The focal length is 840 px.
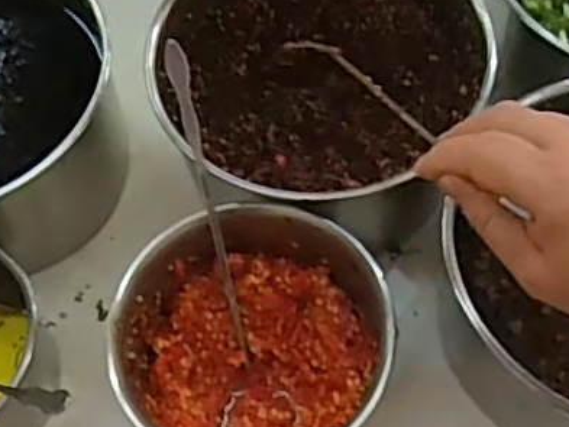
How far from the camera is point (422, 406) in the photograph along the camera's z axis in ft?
1.804

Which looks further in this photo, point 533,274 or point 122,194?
point 122,194

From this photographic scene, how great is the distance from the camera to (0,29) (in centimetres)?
61.7

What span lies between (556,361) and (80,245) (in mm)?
343

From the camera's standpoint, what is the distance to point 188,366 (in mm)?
527

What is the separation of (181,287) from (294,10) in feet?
0.739

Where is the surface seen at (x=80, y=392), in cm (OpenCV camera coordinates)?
(-13.9, 12.2, 56.3)

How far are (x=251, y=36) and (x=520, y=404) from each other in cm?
31.7

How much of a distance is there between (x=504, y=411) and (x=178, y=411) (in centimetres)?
20.8

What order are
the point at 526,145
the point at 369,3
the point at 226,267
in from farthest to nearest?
the point at 369,3 → the point at 226,267 → the point at 526,145

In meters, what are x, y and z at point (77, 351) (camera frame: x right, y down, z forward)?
(-0.145, 0.096, 0.579)

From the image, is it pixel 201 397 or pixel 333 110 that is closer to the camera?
pixel 201 397

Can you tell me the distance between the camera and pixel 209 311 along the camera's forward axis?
0.530 metres

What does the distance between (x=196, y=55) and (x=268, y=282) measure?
185 millimetres

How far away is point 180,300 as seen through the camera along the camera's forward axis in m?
0.529

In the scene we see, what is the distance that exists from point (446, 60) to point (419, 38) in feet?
0.080

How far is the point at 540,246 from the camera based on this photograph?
0.356 m

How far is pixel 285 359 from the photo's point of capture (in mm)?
533

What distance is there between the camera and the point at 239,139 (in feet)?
2.042

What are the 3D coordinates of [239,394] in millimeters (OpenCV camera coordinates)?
(-29, 117, 540)

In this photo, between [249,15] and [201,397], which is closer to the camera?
[201,397]

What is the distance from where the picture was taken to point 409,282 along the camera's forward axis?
1.933ft

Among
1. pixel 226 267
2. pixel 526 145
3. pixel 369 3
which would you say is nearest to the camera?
pixel 526 145
